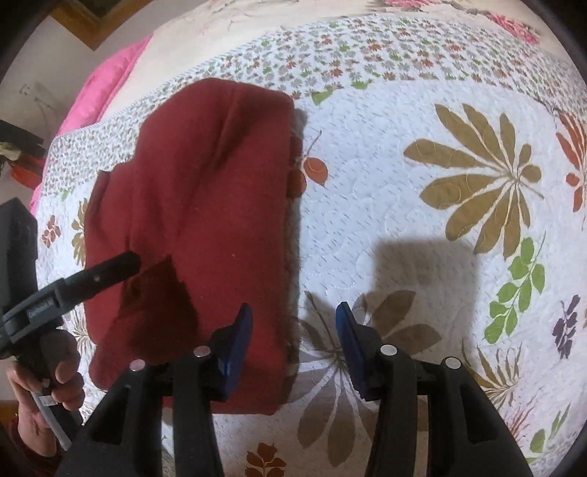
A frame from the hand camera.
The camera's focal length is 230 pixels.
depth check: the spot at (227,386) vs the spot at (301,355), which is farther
Farther: the spot at (301,355)
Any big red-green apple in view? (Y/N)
N
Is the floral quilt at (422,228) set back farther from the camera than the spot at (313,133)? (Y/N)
N
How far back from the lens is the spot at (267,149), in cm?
It's 17.1 cm away.
